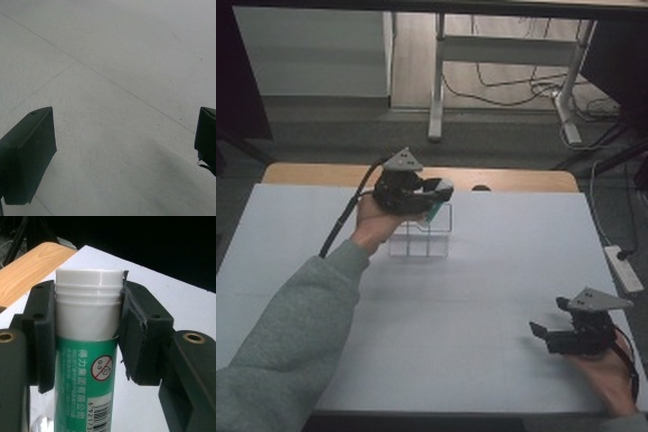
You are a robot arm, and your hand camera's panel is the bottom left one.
Given 2 inches, is the white cap at <88, 305> nearer the camera than that?
[A] No [B] Yes
A

Given 30 inches, is point <188, 326> nearer the camera than that?
[A] Yes [B] No
A

Given 6 inches, is point <190, 367> nearer the camera than that?
[A] No [B] Yes
B

Given 18 inches, is point <124, 399> nearer the camera than that?
[A] Yes [B] No
A

Given 5 inches, is point <75, 323> nearer the camera than that?
[A] Yes [B] No
A

